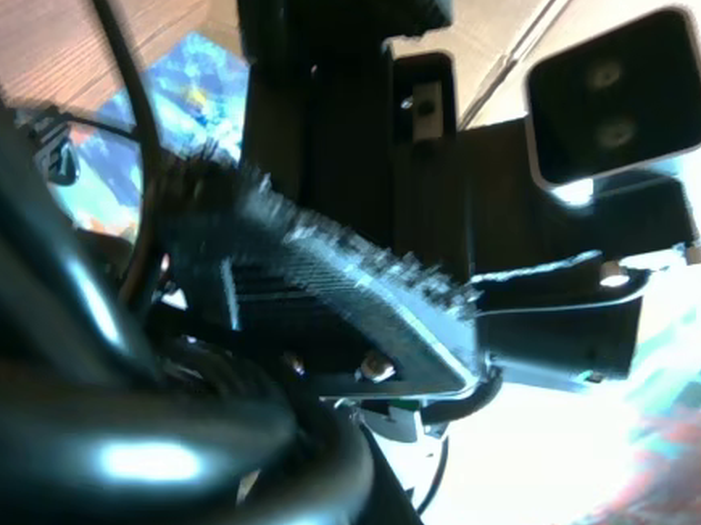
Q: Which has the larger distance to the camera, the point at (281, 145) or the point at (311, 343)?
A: point at (281, 145)
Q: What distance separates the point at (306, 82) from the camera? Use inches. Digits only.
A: 6.6
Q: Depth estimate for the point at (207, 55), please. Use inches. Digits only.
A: 34.2
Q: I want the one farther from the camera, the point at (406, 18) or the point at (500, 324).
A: point at (500, 324)
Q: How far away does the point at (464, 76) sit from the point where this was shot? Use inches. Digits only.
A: 31.6
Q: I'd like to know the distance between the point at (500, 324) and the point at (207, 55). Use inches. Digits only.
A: 32.1
